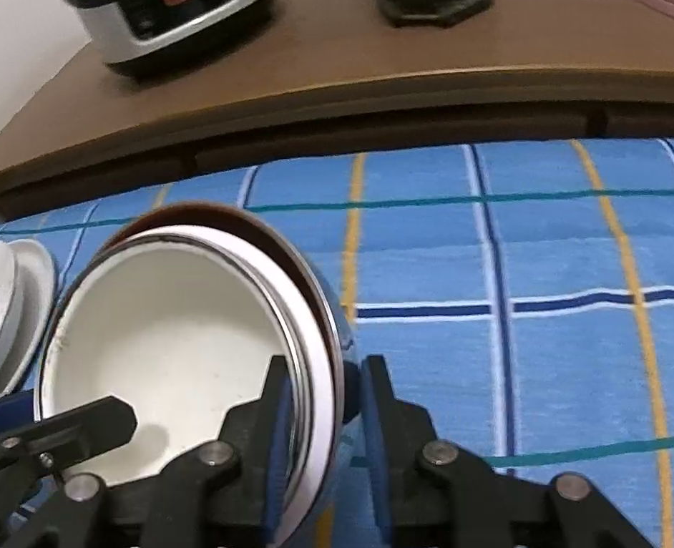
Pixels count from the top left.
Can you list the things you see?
Nested bowls, checked cloth, brown wooden surface, white dishes, gripper fingers
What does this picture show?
Your gripper is at a stack of nested round bowls tipped on their side on a checked cloth, with a brown wooden surface behind.
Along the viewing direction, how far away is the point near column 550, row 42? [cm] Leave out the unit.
27.4
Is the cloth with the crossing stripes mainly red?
No, it's mainly blue.
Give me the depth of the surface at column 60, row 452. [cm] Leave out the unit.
11.4
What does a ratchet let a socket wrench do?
It lets the wrench turn a fastener in one direction while swinging back freely in the other.
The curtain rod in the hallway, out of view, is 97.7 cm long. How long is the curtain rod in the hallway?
The curtain rod in the hallway is 97.7 cm long.
